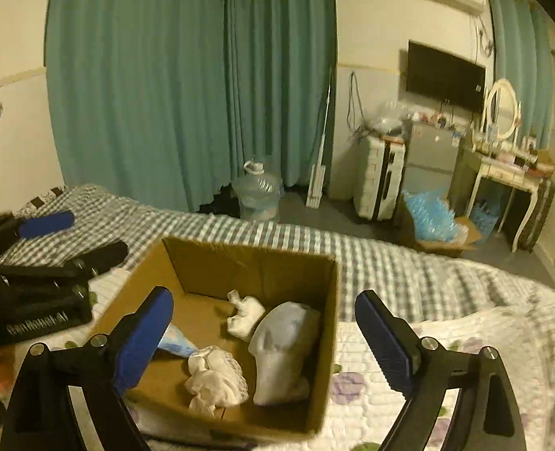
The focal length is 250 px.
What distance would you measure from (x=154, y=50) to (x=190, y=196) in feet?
3.41

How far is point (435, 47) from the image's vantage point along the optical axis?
1.23 meters

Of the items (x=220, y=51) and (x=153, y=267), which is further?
(x=220, y=51)

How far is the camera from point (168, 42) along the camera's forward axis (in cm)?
105.9

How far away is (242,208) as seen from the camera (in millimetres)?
1672

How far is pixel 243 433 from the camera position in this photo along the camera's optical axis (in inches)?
5.00

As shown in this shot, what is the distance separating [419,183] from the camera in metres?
1.52

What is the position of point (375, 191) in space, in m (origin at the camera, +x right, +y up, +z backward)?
(0.690, 0.235, -1.631)

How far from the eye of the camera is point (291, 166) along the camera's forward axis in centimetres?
217.7

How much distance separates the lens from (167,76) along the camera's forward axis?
3.820 ft

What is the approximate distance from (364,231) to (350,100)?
103.7 cm

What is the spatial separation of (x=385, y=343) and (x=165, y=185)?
1.54m

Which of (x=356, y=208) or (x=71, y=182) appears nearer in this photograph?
(x=71, y=182)

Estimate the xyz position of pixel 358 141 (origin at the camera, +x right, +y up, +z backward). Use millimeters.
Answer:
(667, 684, -1874)

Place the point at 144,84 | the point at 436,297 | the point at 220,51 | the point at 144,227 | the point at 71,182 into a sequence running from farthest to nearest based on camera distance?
the point at 220,51 > the point at 144,84 > the point at 71,182 > the point at 144,227 > the point at 436,297

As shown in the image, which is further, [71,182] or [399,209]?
[399,209]

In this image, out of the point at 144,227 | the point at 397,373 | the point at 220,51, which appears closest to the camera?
the point at 397,373

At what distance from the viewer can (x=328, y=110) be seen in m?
1.84

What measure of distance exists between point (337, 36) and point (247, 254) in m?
2.01

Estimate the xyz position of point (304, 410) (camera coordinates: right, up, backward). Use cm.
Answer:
(3.2, -20.2, -21.4)

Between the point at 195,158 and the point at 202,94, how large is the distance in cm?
48.2

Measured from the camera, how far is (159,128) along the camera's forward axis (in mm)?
1228

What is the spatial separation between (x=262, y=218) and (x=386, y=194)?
2.923 feet
